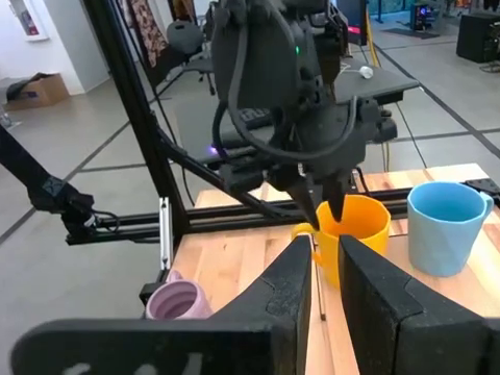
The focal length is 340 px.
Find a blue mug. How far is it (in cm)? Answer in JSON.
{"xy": [444, 226], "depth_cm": 37.8}
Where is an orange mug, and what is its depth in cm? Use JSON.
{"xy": [359, 223], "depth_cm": 44.3}
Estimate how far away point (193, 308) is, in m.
0.479
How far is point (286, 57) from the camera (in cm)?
22.0
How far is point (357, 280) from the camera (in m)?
0.083
